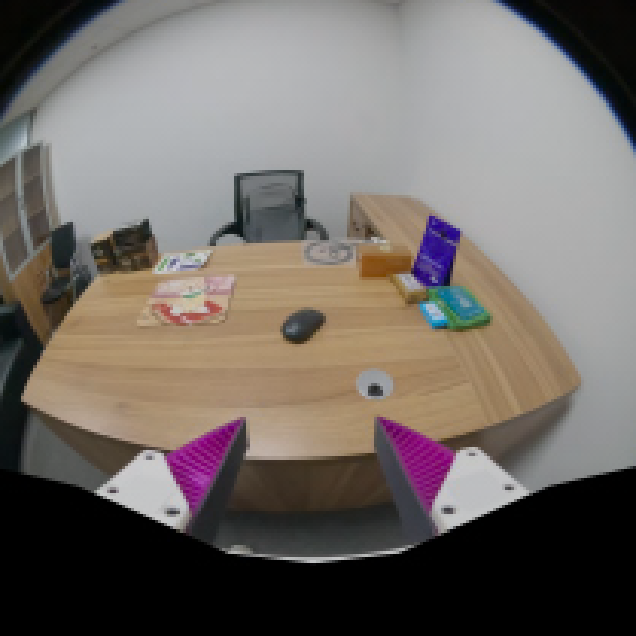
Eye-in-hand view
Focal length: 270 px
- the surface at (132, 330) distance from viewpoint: 56 centimeters
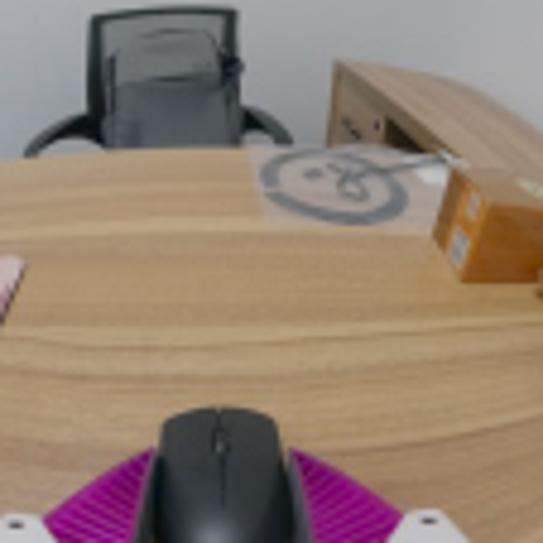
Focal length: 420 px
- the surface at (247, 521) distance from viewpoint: 12 centimeters
